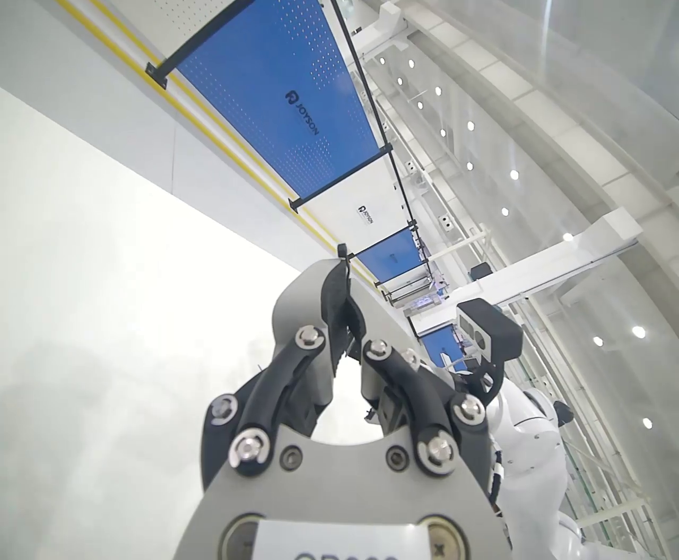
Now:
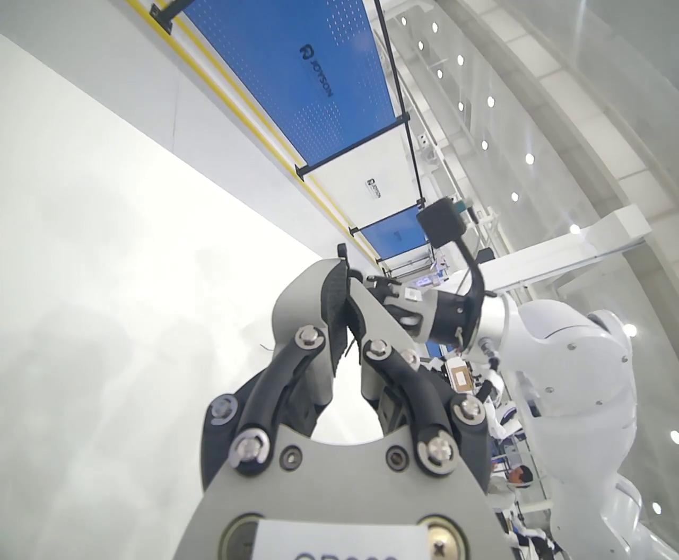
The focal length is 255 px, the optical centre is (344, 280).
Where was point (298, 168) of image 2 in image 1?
[291, 202]
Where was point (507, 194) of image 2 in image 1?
[497, 210]
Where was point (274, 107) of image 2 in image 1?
[266, 148]
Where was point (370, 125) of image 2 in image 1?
[356, 157]
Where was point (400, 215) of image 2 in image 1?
[393, 238]
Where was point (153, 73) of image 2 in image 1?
[151, 126]
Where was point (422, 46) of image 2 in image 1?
[401, 81]
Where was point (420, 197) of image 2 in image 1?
[411, 219]
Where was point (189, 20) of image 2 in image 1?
[183, 76]
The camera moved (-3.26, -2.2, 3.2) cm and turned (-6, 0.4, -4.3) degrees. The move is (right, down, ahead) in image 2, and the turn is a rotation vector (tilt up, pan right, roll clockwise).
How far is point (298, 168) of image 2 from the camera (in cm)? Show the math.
In image 1: (291, 202)
Lens distortion: small
With the camera's turn undone = (291, 202) rotated by (6, -0.4, 4.3) degrees = (294, 168)
Disparity in x = 294 − 298 = -4 px, too small to triangulate
Depth ≈ 246.1 cm
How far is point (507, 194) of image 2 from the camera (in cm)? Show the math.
In image 1: (497, 210)
Lens distortion: small
With the camera's turn undone = (497, 210) rotated by (6, -0.4, 4.3) degrees = (506, 193)
Disparity in x = 506 − 507 = -1 px, too small to triangulate
Depth ≈ 471.1 cm
